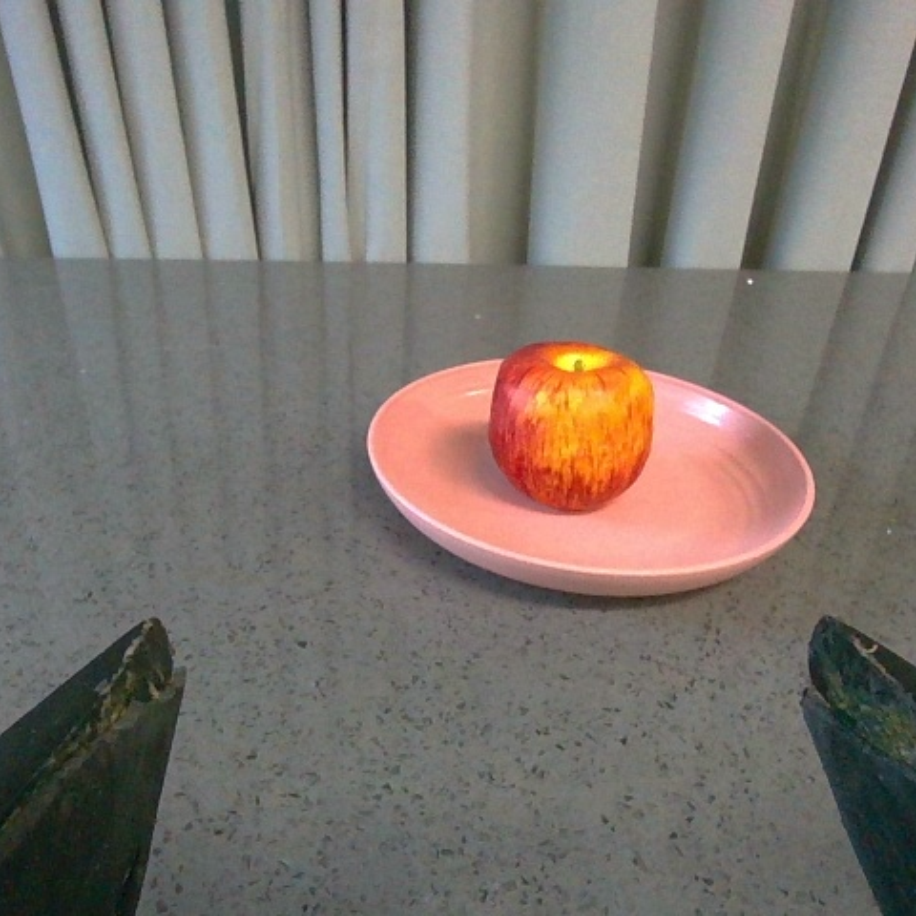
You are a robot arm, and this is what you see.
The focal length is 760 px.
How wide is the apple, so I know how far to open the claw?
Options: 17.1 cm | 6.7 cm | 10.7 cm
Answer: 6.7 cm
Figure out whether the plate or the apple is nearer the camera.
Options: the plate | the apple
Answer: the apple
